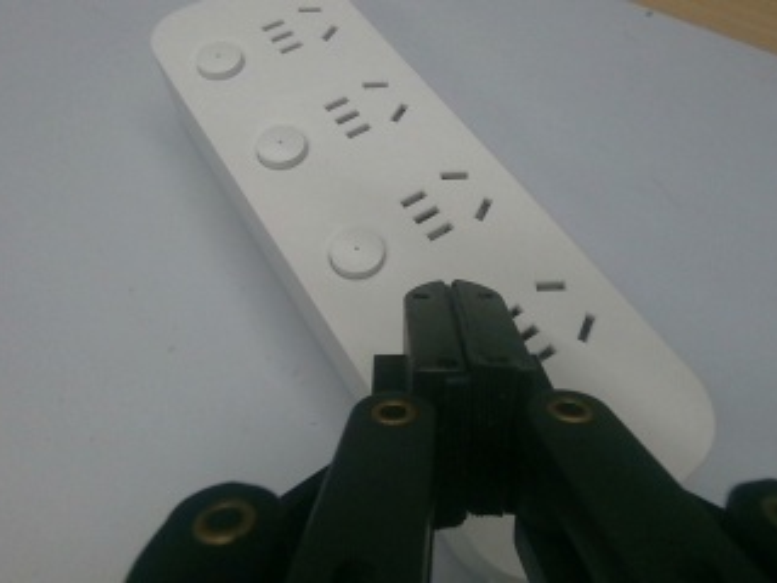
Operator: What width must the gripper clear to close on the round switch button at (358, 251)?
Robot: 1.4 centimetres.
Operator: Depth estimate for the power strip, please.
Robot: 14.4 centimetres.
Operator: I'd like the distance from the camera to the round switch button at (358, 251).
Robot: 13.6 centimetres.
